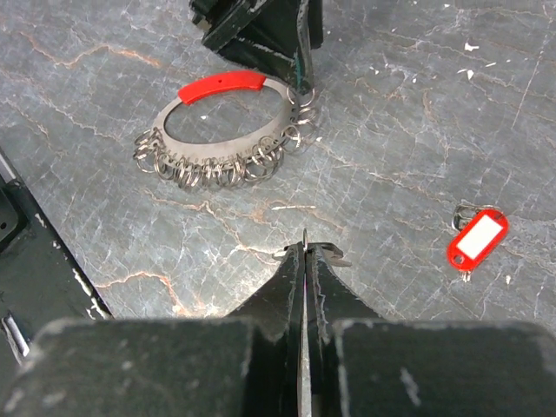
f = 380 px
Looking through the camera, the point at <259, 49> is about 25.3 cm away.
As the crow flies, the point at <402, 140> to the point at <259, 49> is 12.3 cm.
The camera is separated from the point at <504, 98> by 26.7 cm.
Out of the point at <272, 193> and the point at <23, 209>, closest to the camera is the point at <272, 193>.
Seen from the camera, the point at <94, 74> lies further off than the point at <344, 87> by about 7.9 cm.
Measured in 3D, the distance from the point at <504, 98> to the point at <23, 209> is 41.4 cm.
